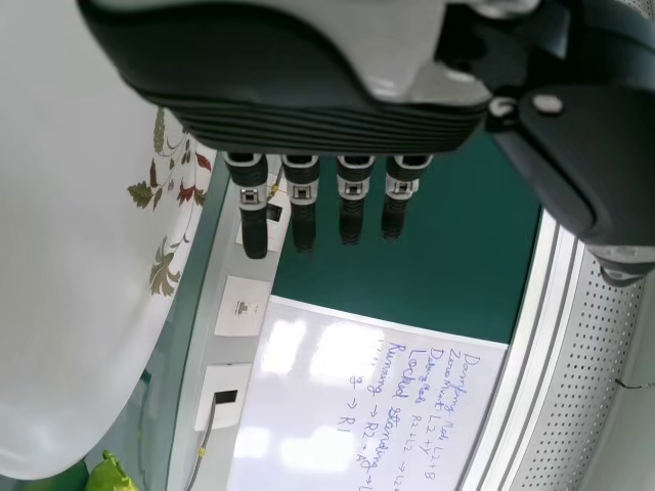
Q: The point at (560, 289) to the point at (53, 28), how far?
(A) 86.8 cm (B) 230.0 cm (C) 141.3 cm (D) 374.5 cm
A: A
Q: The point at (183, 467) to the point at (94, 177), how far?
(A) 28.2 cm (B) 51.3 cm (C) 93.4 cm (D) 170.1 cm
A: B
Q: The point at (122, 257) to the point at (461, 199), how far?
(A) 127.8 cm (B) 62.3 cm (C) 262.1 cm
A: B
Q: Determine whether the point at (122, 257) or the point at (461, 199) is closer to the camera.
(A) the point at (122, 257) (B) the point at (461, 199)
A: A
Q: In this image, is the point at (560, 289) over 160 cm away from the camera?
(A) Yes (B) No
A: B
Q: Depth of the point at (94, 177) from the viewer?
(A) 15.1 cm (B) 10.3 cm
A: A
